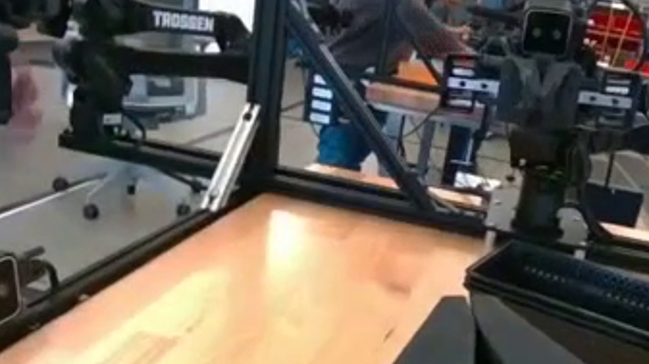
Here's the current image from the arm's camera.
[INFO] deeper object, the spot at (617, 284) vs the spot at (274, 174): spot at (274, 174)
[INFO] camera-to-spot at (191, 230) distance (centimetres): 68.0
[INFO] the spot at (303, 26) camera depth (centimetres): 78.2
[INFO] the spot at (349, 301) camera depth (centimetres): 55.0
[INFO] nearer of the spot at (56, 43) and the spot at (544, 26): spot at (544, 26)
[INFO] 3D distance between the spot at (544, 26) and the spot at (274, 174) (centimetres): 39.4
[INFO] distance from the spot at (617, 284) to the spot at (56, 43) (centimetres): 74.5
